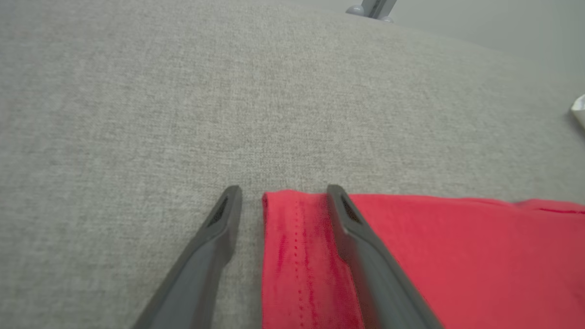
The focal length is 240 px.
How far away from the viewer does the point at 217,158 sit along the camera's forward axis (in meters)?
0.104

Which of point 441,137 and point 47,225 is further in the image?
point 441,137

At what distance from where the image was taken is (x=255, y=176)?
10.4cm

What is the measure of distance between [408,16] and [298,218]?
0.596 metres

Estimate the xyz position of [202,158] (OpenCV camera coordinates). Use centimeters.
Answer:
(-3.9, -0.2, 10.2)

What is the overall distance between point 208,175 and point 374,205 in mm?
74

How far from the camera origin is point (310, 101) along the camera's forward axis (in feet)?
0.445

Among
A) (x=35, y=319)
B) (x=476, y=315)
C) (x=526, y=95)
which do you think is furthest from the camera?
(x=526, y=95)

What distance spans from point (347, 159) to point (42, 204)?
4.88 inches

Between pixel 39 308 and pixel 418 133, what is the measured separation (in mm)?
181

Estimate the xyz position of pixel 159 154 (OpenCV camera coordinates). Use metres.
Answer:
(-0.056, -0.004, 0.099)

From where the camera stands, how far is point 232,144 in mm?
110

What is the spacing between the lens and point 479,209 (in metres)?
0.114

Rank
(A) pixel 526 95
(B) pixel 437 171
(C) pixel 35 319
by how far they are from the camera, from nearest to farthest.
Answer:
(C) pixel 35 319 → (B) pixel 437 171 → (A) pixel 526 95

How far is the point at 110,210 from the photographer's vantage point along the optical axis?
84 millimetres

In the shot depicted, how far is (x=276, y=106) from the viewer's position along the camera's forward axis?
0.420 ft

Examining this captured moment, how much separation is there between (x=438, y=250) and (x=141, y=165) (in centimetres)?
13.0

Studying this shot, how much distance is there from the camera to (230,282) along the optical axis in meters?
0.081

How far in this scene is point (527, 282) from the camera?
0.099 metres

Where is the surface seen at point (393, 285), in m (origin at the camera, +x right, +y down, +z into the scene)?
(0.027, 0.032, 0.061)

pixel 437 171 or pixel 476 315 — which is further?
pixel 437 171

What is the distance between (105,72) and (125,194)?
7.0cm
